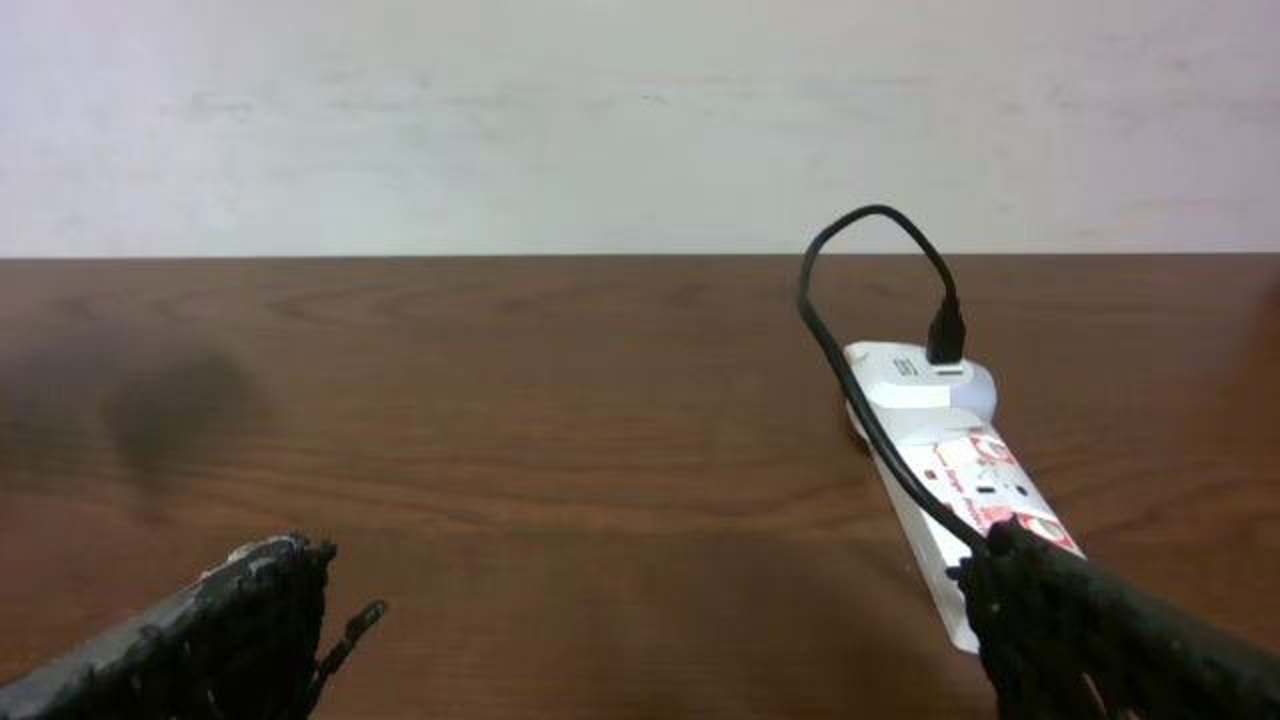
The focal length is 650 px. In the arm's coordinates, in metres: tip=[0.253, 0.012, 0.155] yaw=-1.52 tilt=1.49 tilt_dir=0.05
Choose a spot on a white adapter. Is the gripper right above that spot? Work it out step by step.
White adapter: pixel (931, 401)
Spot straight below the gripper: below the picture
Gap right in the picture ≈ 0.147 m
Gap up in the picture ≈ 0.213 m
Picture right, in the arm's axes = (cos(yaw), sin(yaw)) = (cos(-1.52), sin(-1.52)) = (0.051, -0.999)
Picture up, in the arm's axes = (-sin(yaw), cos(yaw)) = (0.999, 0.051)
Move = gap right × picture right + gap up × picture up = 0.147 × (0.051, -0.999) + 0.213 × (0.999, 0.051) = (0.220, -0.136) m
Goal = tip + move = (0.253, 0.012) + (0.220, -0.136) = (0.473, -0.124) m
Distance to move = √(0.220² + (-0.136)²) = 0.259 m
Lined up (within 0.02 m)? 0.259 ≥ 0.02, so no
